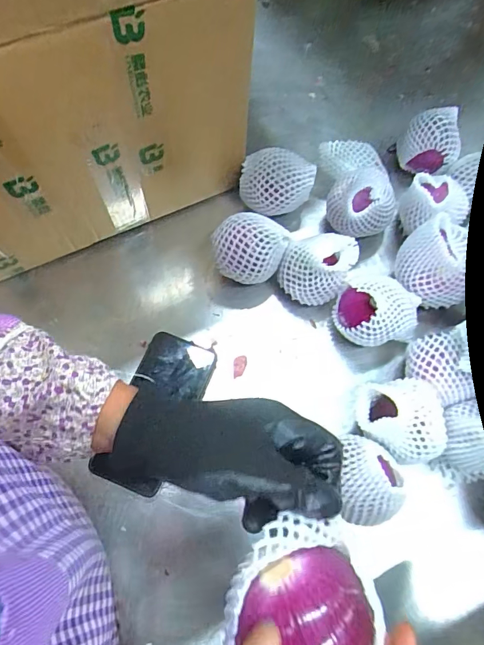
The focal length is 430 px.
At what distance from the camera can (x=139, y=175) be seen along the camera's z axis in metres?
0.470

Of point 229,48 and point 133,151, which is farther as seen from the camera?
point 133,151

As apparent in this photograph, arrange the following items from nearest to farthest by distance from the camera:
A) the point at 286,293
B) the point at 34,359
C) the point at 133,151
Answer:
the point at 34,359
the point at 133,151
the point at 286,293

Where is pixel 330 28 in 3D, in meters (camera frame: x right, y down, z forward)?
(0.137, -0.455, 0.669)

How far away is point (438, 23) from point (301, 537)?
790 millimetres

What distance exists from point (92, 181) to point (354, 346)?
345 millimetres

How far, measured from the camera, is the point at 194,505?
44.4 centimetres

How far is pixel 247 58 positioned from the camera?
40.5 cm

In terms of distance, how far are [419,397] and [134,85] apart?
38.4 centimetres

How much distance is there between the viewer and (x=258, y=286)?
1.760 feet

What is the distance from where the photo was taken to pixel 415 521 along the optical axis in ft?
1.612

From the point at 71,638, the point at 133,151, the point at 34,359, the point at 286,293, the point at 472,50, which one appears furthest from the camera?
the point at 472,50

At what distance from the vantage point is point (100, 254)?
1.849ft

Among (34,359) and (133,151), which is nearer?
(34,359)

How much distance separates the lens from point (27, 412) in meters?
0.262

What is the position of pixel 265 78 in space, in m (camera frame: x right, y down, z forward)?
(0.035, -0.365, 0.645)

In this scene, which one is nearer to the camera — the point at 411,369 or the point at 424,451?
the point at 424,451

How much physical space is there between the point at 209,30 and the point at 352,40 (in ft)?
1.372

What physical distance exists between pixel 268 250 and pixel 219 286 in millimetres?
90

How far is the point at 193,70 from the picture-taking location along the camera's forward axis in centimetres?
39.7

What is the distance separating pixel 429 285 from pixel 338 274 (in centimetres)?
10.4

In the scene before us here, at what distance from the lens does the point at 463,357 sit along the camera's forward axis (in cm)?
42.7

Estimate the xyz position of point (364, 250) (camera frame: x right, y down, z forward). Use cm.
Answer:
(15.8, -9.3, 56.0)
